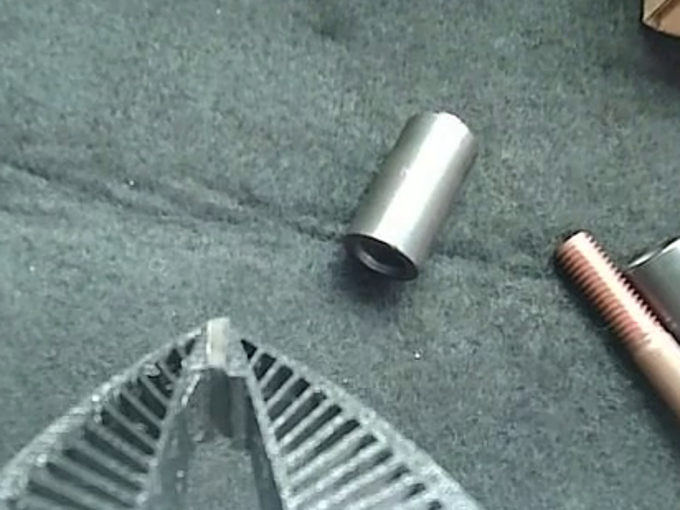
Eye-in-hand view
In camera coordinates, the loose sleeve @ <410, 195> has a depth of 15 centimeters.
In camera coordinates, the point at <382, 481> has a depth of 10 centimeters.
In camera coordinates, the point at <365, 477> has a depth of 10 centimeters.
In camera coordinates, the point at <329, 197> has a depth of 17 centimeters.
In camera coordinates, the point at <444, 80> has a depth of 19 centimeters.
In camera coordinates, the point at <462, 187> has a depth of 18 centimeters.
